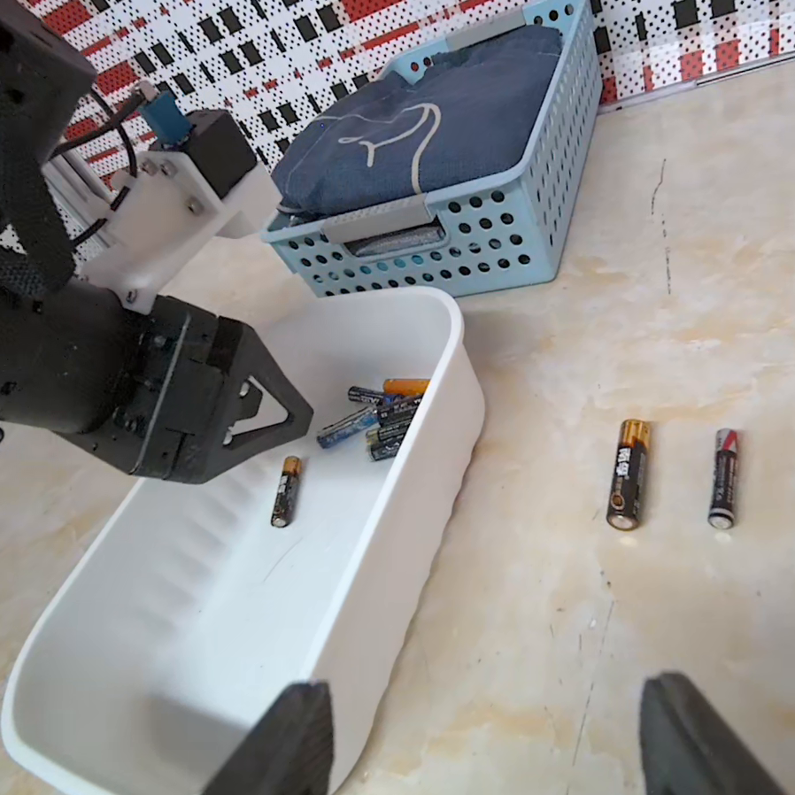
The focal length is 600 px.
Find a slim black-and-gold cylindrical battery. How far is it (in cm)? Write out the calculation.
Position in the image: (635, 433)
Edge pixels: (621, 529), (635, 419)
Size in pixels = √((635 − 621)² + (529 − 419)²) = 111 px
Actual size ≈ 5.1 cm
Depth = focal length × actual size ÷ size in pixels = 600 × 5.1 ÷ 111 = 27.6 cm
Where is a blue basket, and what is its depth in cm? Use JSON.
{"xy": [482, 237], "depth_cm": 38.5}
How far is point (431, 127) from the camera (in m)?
0.412
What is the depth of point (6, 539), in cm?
45.4
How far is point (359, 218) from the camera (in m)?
0.381
